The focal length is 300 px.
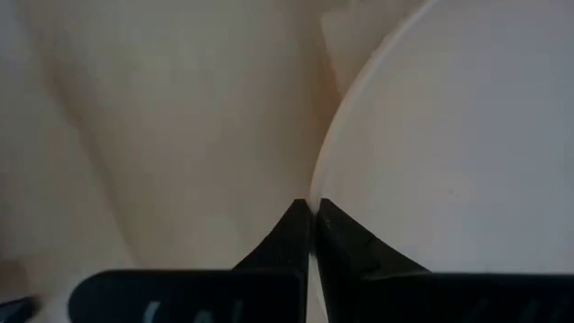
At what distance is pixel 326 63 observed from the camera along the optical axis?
0.156m

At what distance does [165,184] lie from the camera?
6.66 inches

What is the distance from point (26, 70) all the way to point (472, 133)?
0.221 m

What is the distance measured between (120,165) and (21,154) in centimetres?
5.4

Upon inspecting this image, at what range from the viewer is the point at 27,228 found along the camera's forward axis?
0.569 ft

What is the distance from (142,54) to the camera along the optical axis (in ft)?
0.502

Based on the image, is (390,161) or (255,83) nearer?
(390,161)

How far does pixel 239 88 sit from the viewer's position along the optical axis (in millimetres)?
158

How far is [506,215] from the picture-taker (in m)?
0.141

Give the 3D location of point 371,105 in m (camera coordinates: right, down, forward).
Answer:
(0.033, -0.022, 0.116)

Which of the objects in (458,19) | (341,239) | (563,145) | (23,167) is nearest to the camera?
(341,239)

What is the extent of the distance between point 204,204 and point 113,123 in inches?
2.62

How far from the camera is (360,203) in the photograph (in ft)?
0.411

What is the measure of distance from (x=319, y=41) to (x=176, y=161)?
3.99 inches

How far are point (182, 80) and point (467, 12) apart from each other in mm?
133

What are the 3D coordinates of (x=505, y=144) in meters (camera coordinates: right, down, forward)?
(0.099, -0.008, 0.133)

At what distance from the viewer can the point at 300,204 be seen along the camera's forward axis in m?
0.097

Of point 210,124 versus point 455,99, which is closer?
point 455,99

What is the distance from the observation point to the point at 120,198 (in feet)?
0.559

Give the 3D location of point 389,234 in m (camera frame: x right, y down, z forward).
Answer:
(0.046, 0.033, 0.132)

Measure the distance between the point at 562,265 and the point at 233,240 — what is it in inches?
6.96

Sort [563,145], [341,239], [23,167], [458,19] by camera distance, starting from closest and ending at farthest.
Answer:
[341,239]
[458,19]
[563,145]
[23,167]

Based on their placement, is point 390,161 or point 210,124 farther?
point 210,124
